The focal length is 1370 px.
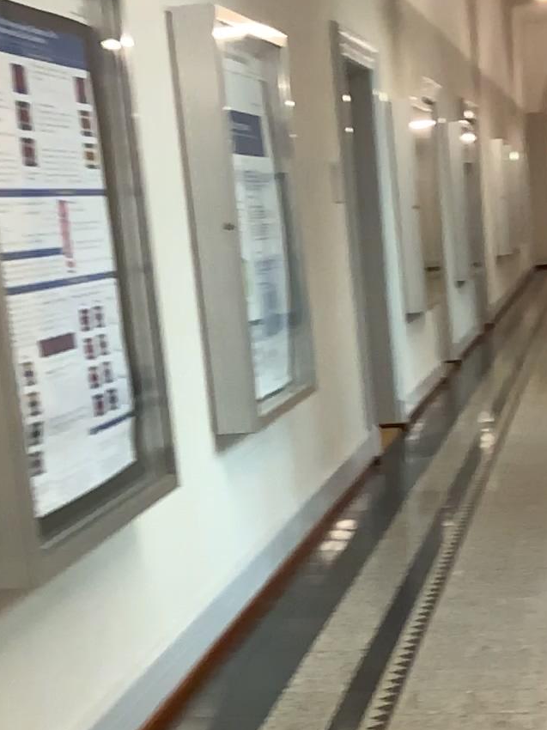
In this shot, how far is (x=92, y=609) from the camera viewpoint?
378 centimetres

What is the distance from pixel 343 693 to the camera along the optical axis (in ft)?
13.6

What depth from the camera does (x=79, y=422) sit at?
358 cm

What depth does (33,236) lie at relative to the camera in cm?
340

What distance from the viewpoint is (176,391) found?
442 cm

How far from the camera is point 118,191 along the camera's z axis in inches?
156

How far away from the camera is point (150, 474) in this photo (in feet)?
13.5

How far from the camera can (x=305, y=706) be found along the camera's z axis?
13.4 ft
